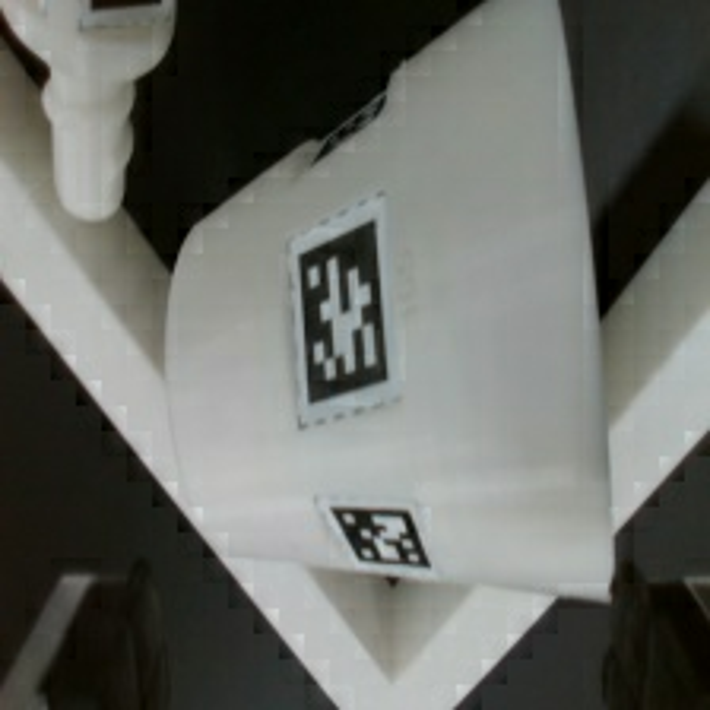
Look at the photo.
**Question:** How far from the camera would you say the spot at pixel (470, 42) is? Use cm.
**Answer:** The camera is separated from the spot at pixel (470, 42) by 11.0 centimetres.

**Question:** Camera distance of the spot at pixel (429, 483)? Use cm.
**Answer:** Looking through the camera, the spot at pixel (429, 483) is about 10.7 centimetres away.

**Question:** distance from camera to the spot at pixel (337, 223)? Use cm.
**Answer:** In this image, the depth of the spot at pixel (337, 223) is roughly 11.3 centimetres.

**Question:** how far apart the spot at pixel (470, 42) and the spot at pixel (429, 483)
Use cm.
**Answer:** Measured in 3D, the distance from the spot at pixel (470, 42) to the spot at pixel (429, 483) is 5.5 centimetres.

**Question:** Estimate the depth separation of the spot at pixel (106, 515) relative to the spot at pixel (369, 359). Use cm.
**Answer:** The distance from the camera to the spot at pixel (106, 515) exceeds that to the spot at pixel (369, 359) by 10.7 centimetres.

